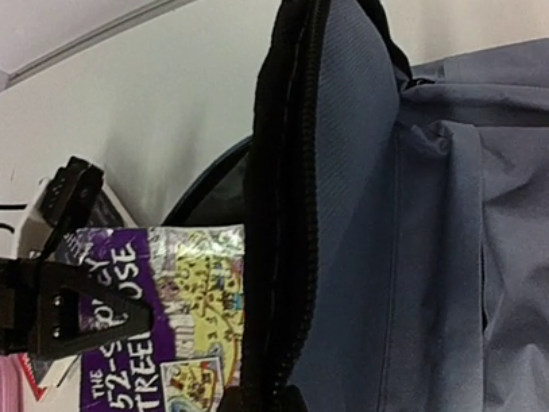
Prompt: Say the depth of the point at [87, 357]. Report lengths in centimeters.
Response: Approx. 28.7 cm

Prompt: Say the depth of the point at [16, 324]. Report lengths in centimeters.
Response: Approx. 27.2 cm

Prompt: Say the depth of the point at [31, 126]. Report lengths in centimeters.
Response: Approx. 66.3 cm

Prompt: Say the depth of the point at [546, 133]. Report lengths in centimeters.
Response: Approx. 26.7 cm

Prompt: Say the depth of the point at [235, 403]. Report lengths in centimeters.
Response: Approx. 7.7 cm

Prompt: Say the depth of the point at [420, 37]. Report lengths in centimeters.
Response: Approx. 36.7 cm

